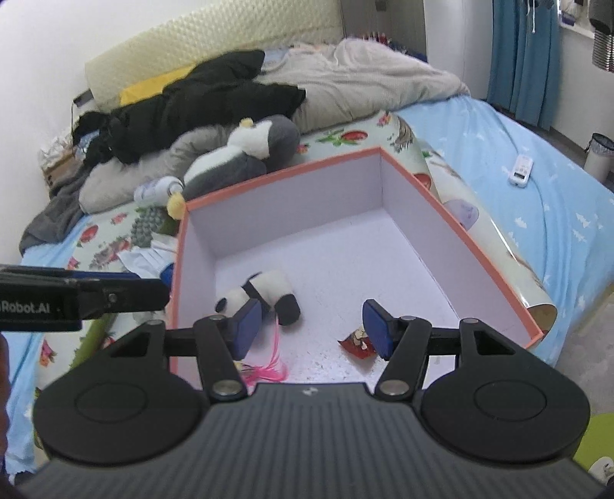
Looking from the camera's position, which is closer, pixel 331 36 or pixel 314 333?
pixel 314 333

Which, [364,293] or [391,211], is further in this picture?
[391,211]

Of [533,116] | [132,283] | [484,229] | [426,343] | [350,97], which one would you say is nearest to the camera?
[426,343]

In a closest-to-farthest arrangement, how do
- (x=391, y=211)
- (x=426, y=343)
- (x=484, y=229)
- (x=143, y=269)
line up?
(x=426, y=343)
(x=484, y=229)
(x=143, y=269)
(x=391, y=211)

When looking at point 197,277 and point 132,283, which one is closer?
point 132,283

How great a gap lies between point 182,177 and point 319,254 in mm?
465

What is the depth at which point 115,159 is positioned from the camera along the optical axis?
0.747m

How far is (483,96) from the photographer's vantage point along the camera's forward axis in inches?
74.52

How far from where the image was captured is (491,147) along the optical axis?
1.857 feet

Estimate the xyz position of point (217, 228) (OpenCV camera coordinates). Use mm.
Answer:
(-146, -12, 420)

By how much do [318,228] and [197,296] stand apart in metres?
0.225

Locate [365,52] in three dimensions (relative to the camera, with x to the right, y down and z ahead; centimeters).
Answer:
(23.0, -80.3, 104.0)

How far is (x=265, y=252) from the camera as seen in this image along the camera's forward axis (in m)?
0.451

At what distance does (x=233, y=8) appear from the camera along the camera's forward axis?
1.358m

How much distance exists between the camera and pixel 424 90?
2.510ft

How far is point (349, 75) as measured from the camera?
0.837m

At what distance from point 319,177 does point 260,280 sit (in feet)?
0.569

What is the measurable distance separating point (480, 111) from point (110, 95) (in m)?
2.119

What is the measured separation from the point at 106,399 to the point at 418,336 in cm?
8.6

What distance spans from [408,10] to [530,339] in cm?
213.3

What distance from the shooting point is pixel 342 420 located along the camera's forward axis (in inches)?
1.83

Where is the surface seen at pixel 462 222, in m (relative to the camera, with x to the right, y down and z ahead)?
(0.179, -0.017, 0.307)

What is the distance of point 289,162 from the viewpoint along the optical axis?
2.084ft
